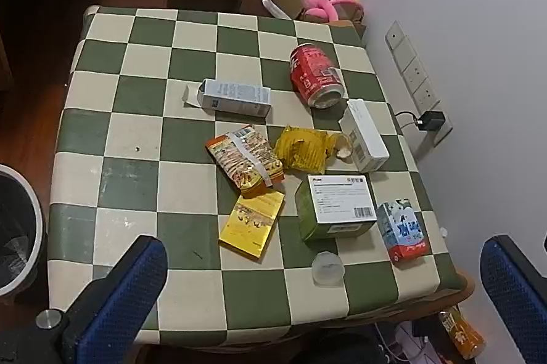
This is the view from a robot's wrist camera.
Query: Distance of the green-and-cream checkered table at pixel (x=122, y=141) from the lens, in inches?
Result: The green-and-cream checkered table at pixel (x=122, y=141) sits about 18.7 inches away.
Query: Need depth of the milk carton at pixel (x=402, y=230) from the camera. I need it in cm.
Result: It's roughly 52.0 centimetres from the lens.
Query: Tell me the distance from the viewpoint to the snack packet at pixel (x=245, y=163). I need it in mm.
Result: Around 492 millimetres.
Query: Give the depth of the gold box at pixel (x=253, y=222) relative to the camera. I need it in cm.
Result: The camera is 47.0 centimetres from the gold box at pixel (x=253, y=222).
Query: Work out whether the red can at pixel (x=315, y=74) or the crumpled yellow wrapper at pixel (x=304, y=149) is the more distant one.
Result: The red can, by depth.
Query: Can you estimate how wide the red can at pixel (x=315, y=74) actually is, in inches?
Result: Best guess: 3.1 inches.
